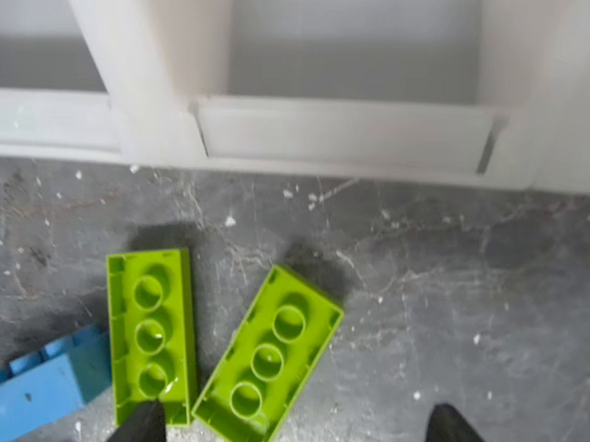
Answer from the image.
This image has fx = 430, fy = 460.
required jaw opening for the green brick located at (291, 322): 3.2 centimetres
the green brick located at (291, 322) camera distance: 16.5 centimetres
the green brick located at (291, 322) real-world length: 6.5 centimetres
